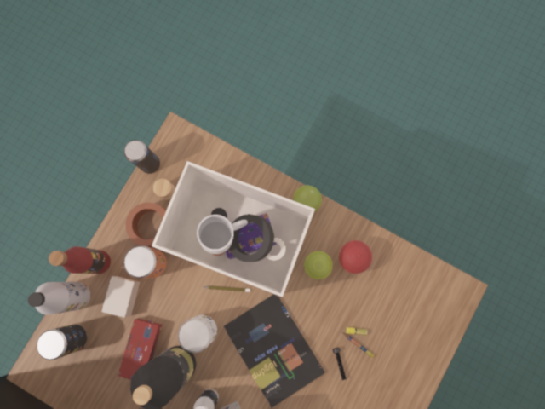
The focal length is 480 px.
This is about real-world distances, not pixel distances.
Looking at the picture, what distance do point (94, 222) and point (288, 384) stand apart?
1.081 m

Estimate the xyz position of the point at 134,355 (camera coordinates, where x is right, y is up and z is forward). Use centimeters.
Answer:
(-32.3, -35.5, 111.9)

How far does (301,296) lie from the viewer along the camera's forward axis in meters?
1.172

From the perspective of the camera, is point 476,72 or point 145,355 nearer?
point 145,355

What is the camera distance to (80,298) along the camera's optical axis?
44.09 inches

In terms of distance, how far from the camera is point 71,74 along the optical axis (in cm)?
194.3

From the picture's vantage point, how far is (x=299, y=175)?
1.867 meters

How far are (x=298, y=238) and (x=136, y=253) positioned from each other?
0.390m

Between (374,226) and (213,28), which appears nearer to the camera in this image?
(374,226)

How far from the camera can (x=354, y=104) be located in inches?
75.09

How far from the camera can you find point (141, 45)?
195.8cm

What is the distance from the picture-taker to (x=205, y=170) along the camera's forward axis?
1052mm

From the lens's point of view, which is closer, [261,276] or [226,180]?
[226,180]

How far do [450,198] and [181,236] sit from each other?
1.130 metres

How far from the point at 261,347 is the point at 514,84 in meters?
1.502

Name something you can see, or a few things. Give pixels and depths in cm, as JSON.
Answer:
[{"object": "bottle", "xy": [60, 297], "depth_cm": 102.8}, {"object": "can", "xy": [141, 156], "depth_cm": 109.3}, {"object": "book", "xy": [273, 349], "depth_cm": 114.5}]

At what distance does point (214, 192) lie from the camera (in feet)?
3.974

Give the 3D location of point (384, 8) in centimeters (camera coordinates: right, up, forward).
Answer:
(46.3, 81.1, 196.9)
